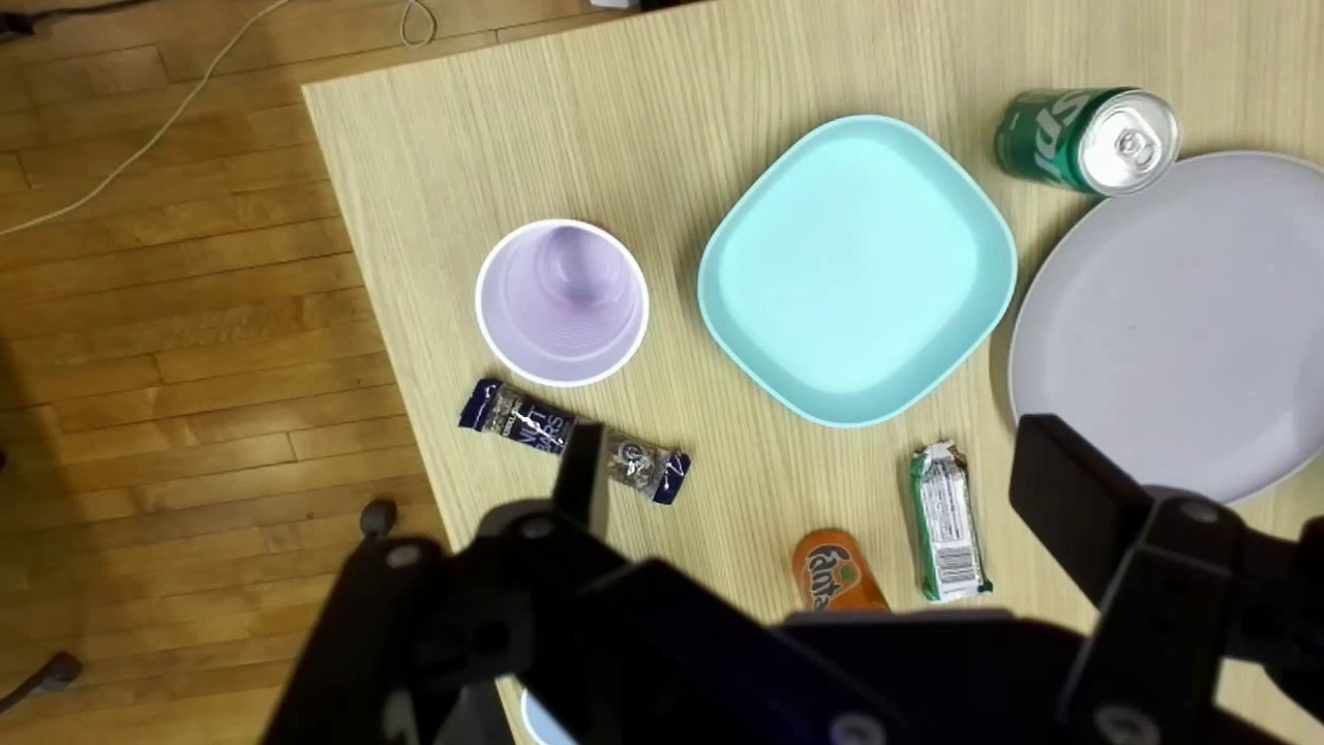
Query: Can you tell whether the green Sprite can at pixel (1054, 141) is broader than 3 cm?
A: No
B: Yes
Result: B
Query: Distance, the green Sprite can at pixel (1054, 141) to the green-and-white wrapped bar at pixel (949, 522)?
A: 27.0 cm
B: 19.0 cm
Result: A
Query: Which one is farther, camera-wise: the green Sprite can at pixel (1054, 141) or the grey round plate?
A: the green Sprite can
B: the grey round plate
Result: B
